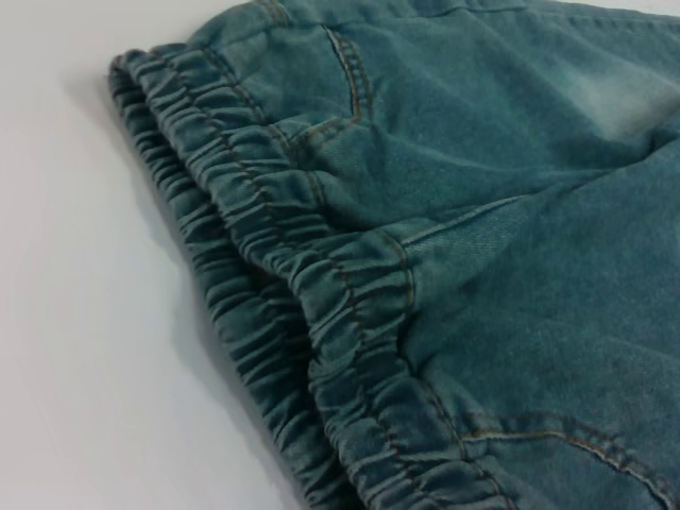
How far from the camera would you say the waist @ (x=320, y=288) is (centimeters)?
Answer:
23.6 centimeters
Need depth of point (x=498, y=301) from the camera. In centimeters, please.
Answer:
28.0 centimeters
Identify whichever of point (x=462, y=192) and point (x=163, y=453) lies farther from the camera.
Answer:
Point (x=462, y=192)
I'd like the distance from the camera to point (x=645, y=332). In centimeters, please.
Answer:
30.3 centimeters
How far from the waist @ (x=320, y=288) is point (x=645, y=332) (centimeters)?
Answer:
16.5 centimeters
